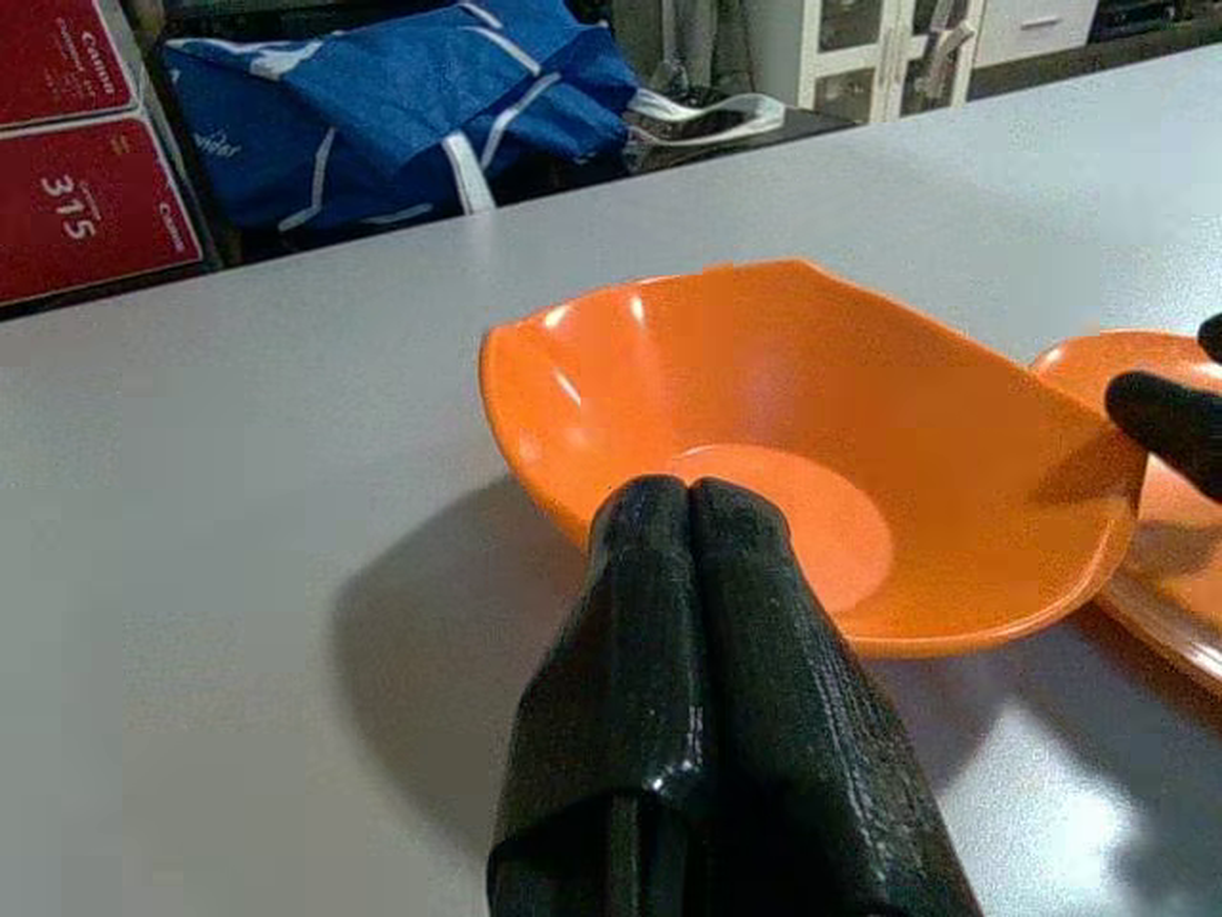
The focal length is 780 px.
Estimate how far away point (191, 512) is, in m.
0.32
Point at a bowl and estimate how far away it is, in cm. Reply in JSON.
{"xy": [617, 400], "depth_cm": 30.1}
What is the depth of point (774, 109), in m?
0.79
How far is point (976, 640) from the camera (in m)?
0.18
